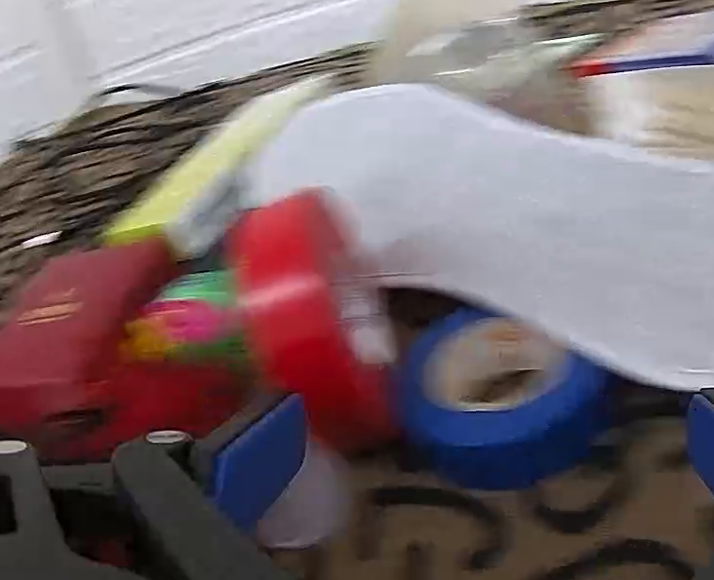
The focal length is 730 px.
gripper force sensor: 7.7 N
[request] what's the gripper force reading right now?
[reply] The gripper force reads 7.7 N.
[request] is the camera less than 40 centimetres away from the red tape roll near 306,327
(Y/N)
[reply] Y
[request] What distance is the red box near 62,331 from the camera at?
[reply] The red box near 62,331 sits about 23.4 centimetres away.
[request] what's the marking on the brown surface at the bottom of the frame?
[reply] dark curved, swirl-like lines
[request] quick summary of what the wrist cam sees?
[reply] A blurry view of cluttered items, including red and blue tape rolls, a dark red box and a long white flat piece, with gripper fingers at the bottom edge.
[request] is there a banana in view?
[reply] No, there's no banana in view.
